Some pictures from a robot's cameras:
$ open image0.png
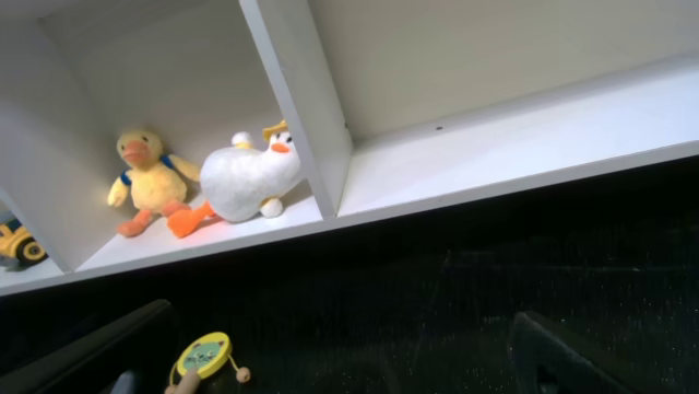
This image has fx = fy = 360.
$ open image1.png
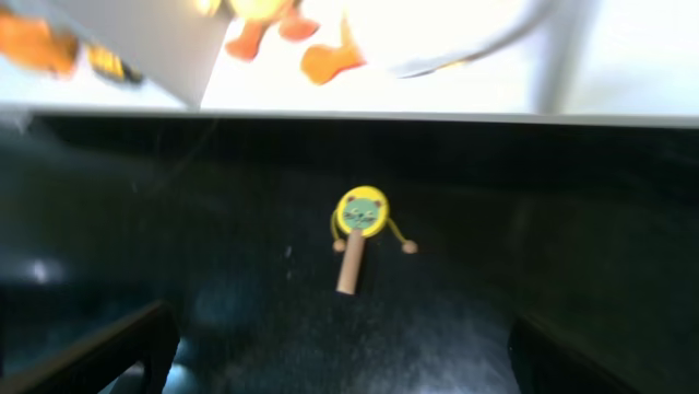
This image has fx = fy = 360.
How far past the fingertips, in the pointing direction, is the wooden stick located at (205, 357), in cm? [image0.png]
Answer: 11.3 cm
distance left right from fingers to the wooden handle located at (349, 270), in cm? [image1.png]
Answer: left: 1.1 cm
